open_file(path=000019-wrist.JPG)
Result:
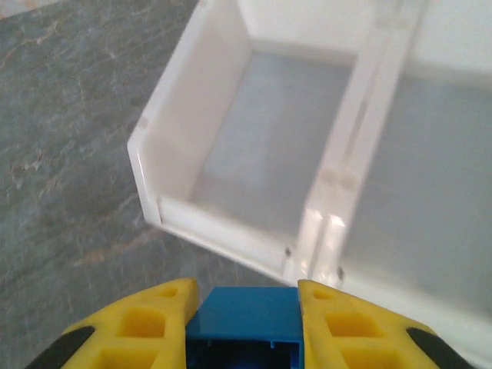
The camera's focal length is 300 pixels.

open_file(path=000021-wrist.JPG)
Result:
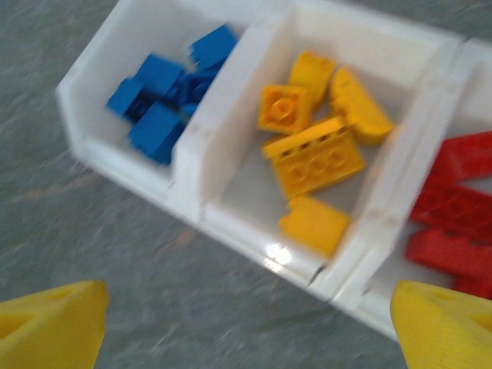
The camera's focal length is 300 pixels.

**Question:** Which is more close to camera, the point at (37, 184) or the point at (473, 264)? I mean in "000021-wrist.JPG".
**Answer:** point at (473, 264)

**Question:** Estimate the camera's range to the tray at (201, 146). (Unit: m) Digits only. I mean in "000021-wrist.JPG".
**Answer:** 0.190

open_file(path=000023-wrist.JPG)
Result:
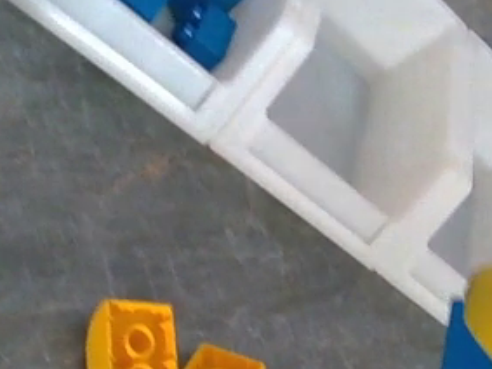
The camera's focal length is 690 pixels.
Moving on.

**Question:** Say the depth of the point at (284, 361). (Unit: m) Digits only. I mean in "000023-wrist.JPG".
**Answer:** 0.345

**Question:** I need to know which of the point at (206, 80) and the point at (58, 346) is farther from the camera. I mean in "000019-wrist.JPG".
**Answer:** point at (206, 80)

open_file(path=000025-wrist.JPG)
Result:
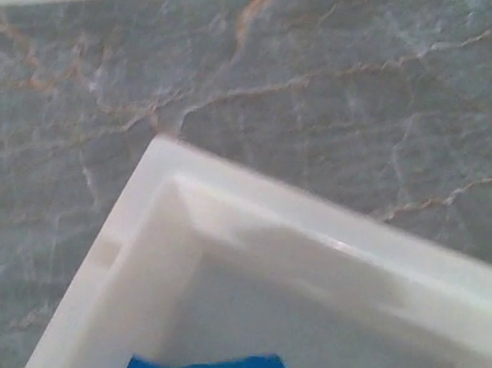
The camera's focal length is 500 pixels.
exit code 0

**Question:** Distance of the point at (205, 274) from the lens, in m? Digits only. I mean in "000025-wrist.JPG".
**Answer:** 0.192

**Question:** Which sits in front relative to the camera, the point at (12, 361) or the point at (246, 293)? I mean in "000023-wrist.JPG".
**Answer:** point at (12, 361)

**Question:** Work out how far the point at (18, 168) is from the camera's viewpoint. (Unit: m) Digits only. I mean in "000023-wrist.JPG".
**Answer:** 0.295

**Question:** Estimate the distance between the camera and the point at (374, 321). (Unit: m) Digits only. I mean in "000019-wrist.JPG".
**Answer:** 0.067

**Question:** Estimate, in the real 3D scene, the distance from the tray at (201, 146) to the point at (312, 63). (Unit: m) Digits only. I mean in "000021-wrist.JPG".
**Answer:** 0.123

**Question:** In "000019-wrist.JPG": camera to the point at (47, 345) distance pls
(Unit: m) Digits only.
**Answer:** 0.242

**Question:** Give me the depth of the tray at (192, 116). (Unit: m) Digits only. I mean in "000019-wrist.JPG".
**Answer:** 0.210

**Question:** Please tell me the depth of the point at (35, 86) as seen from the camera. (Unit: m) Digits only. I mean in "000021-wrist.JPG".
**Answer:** 0.330

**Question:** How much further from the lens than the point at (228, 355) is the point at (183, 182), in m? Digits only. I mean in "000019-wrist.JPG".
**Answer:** 0.150

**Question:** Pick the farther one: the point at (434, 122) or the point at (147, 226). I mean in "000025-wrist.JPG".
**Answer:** point at (434, 122)

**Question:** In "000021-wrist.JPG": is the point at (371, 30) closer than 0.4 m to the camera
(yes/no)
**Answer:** yes

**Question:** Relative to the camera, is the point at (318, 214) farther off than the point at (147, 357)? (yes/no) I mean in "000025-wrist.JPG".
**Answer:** no

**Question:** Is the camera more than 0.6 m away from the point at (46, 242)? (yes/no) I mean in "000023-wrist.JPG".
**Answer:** no

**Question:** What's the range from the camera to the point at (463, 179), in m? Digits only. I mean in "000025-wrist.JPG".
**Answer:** 0.211

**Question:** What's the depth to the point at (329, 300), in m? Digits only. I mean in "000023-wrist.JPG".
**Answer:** 0.385

